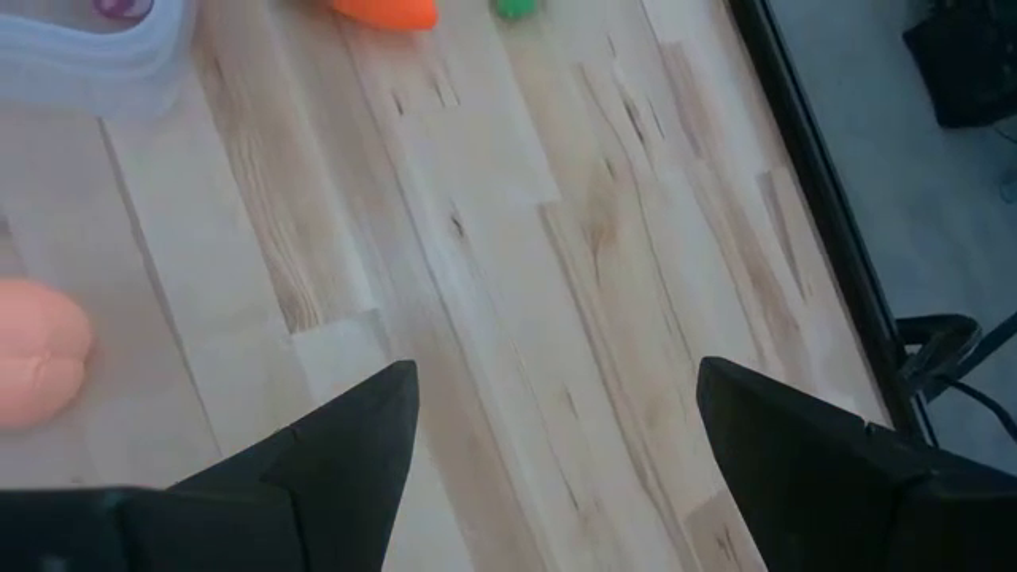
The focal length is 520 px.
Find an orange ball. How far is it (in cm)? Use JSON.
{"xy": [48, 336], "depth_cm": 18.3}
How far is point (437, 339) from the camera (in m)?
0.277
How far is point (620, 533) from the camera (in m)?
0.301
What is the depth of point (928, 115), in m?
2.267
